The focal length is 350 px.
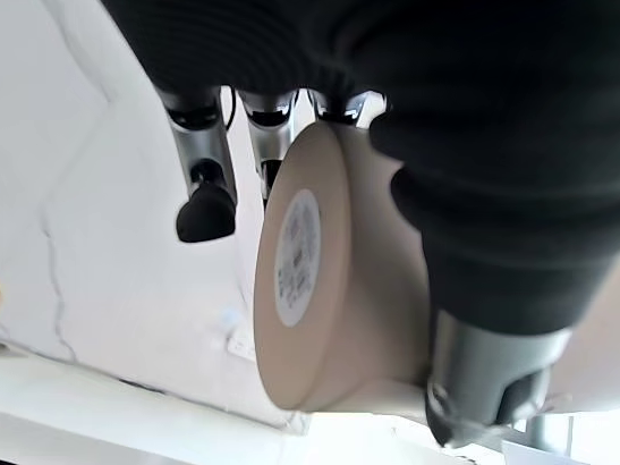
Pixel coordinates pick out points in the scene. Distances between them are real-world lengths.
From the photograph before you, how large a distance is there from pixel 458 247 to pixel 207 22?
0.066 meters

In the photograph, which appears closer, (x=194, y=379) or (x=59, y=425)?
(x=59, y=425)

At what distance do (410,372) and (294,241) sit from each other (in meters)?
0.052

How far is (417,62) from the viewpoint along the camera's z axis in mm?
54

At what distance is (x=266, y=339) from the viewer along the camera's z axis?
0.125m

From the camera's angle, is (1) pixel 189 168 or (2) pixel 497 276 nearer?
(2) pixel 497 276

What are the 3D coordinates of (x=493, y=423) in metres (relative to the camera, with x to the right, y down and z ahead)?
(0.043, 0.044, 0.077)

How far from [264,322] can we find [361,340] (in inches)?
2.21

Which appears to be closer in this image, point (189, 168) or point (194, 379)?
point (189, 168)

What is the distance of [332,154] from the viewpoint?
98 mm

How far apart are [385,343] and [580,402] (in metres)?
0.075

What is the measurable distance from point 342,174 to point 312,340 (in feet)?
0.143

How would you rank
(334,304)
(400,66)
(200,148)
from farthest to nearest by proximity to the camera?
(200,148), (334,304), (400,66)

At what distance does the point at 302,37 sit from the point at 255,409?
1017 mm

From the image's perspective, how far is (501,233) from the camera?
54mm

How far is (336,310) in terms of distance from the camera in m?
0.082

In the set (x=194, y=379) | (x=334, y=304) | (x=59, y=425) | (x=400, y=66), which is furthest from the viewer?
(x=194, y=379)

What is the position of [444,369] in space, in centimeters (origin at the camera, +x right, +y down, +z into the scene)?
(3.0, 3.1, 7.7)

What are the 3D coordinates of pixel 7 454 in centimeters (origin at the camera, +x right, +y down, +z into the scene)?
(-29.9, 21.9, 33.9)

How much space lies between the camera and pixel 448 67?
51 mm

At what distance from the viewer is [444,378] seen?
7.8cm

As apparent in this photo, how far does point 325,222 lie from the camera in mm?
93

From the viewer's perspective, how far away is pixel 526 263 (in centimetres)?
5.5
